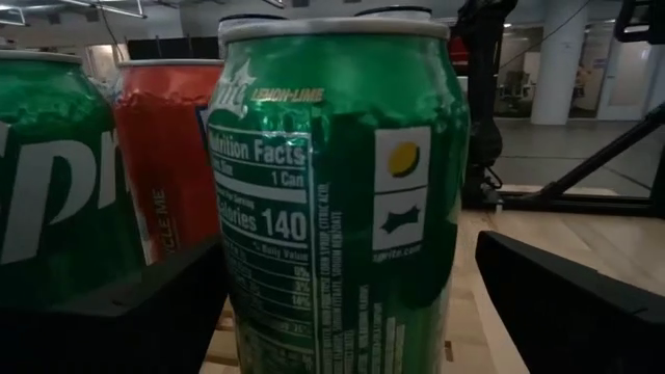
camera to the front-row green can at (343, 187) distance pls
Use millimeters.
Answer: 67 millimeters, roughly.
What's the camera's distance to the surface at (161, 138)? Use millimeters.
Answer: 155 millimeters, roughly.
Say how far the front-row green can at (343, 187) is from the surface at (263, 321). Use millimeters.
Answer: I get 41 millimeters.
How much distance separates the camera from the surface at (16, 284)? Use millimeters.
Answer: Approximately 101 millimeters.
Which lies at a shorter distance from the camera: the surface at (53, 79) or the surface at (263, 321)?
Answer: The surface at (263, 321) is closer.
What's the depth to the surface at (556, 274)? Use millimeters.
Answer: The depth is 75 millimeters.
